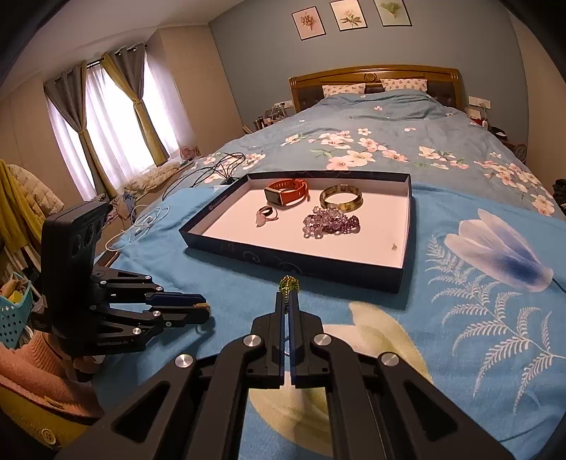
Taking 1 m as the threshold, is the spot at pixel x=165, y=92 beyond it from the camera?
yes
How much distance lies between the spot at pixel x=238, y=277 and the spot at pixel x=405, y=215, point to point? Tell me briefly.
Somewhere around 0.217 m.
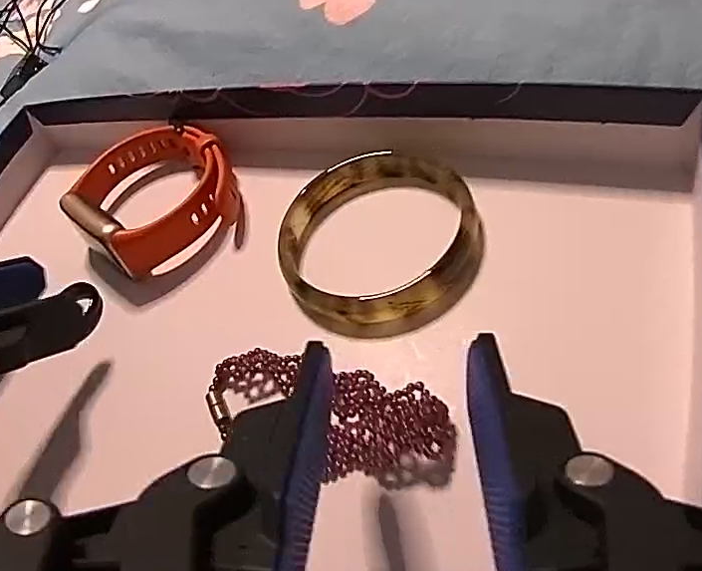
Taking 0.3 m as the threshold, is the spot at pixel x=510, y=135 beyond it from the camera?
no
How much distance lies between the spot at pixel x=59, y=175 and the spot at pixel x=264, y=345, point to point? Tell me briefly.
Somewhere around 0.163 m.
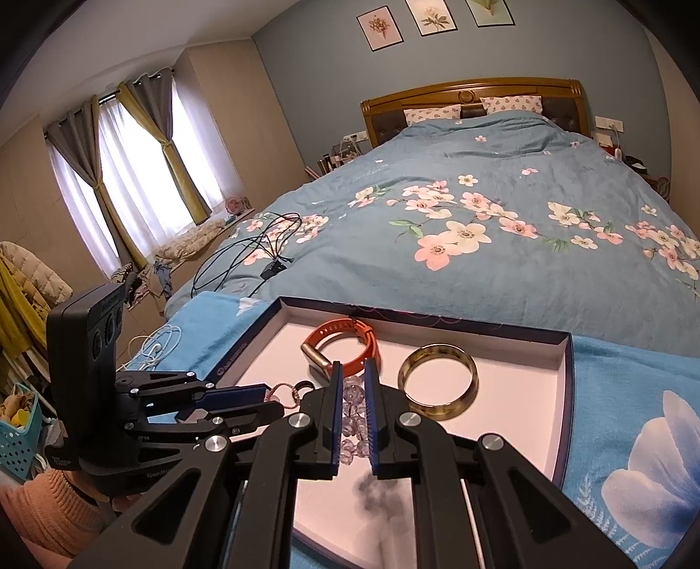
Taking 0.73 m as the threshold, is the spot at pixel x=158, y=163 beyond it from the camera?
yes
How much distance lies between the spot at pixel x=323, y=120 and the spot at pixel x=401, y=280, point to point? Tell me briefly.
Somewhere around 2.502 m.
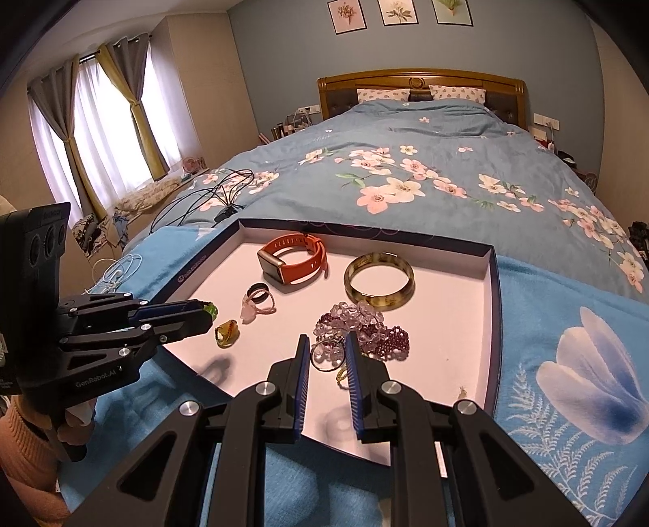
Taking 0.1 m as the threshold, is the spot at pixel x=294, y=298 beyond it from the camera?
yes
How much distance lies between the spot at pixel x=509, y=132 and the spot at pixel x=464, y=192, point to point? Tell me briefly.
Somewhere around 1.141 m.
